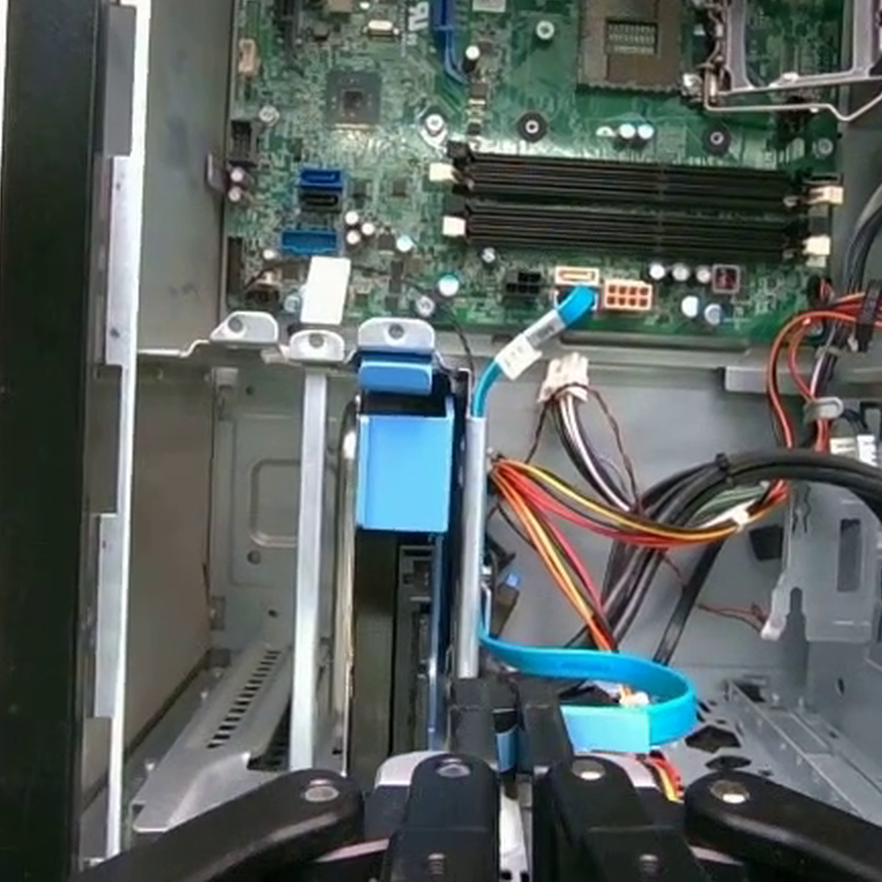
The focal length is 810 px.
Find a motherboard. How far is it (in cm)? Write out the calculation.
Position in the image: (477, 113)
Endpoints: (231, 123), (838, 123)
Size in the image = 838 - 231 = 607 px
True size ≈ 24.4 cm
Depth = focal length · true size / size in the image = 810 · 24.4 / 607 = 32.6 cm
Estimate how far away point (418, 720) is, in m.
0.192
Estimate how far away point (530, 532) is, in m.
0.278
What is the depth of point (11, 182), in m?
0.165
